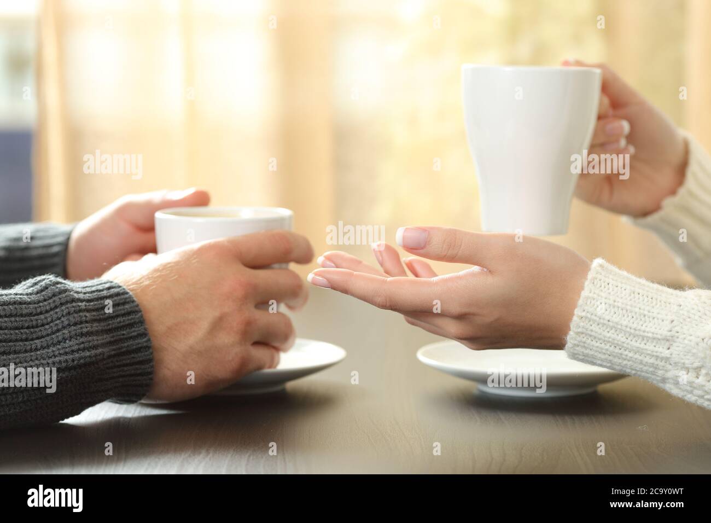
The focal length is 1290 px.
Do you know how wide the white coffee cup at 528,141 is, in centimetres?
8.3 cm or so.

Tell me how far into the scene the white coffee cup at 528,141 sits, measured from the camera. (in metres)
About 0.872 m.

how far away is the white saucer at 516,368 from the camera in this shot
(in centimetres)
Looks like 85.0 cm.

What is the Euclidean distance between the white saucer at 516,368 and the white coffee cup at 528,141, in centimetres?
About 15.4 cm.

